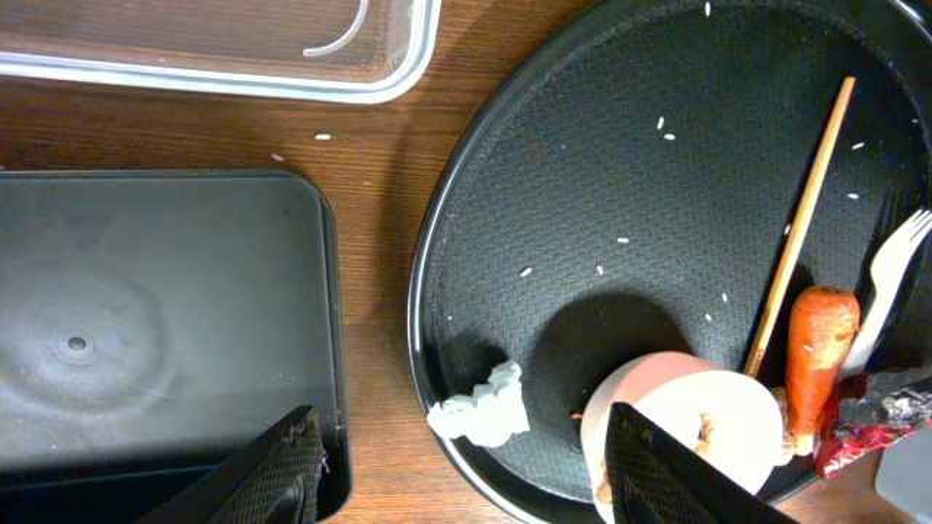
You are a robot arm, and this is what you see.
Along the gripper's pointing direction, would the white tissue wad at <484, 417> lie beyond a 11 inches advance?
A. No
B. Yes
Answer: A.
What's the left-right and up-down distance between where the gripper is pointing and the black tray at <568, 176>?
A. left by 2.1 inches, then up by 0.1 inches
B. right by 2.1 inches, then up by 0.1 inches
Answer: B.
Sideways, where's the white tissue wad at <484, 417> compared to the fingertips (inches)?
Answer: right by 0.4 inches
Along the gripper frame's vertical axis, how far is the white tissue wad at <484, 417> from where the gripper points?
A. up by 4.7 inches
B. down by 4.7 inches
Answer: B.
